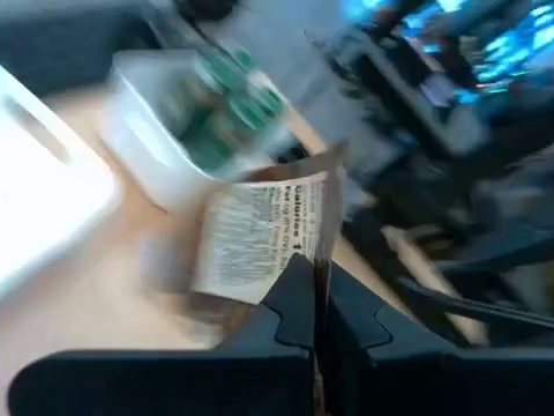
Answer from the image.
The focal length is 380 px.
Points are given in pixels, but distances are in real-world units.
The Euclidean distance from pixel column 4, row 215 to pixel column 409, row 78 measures 31.4 in.
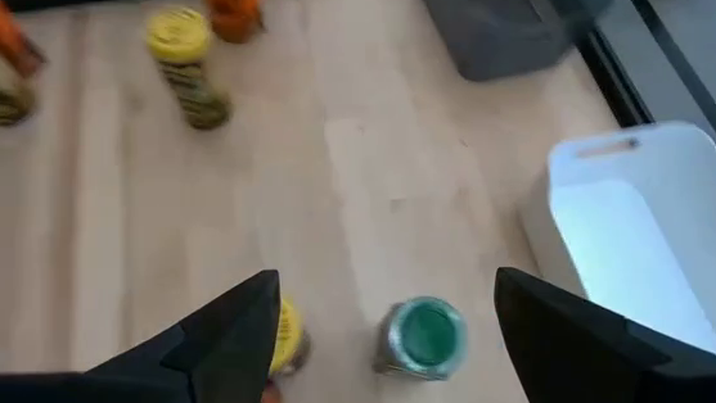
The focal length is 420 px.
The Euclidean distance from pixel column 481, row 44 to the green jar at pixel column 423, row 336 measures 11.7 in.
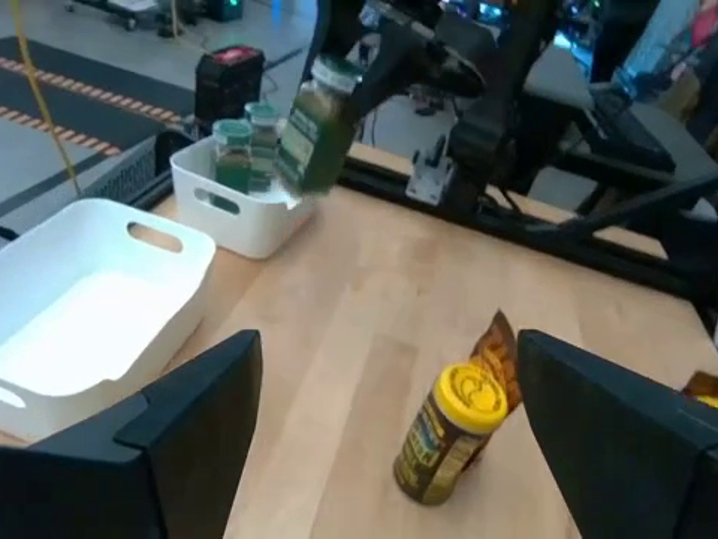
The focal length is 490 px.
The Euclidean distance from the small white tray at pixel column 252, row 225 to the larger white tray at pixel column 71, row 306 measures 7.5 in.
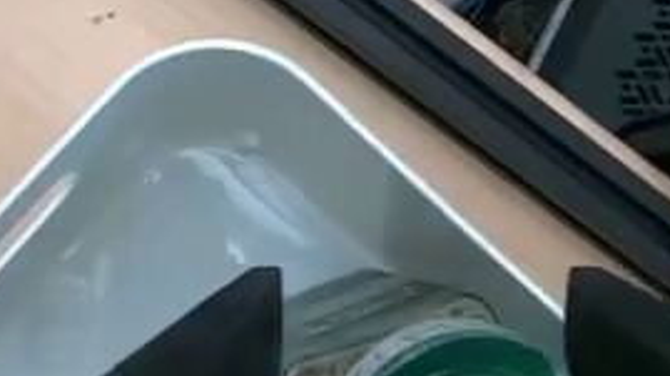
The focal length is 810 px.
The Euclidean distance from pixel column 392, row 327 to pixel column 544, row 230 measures 4.3 in.
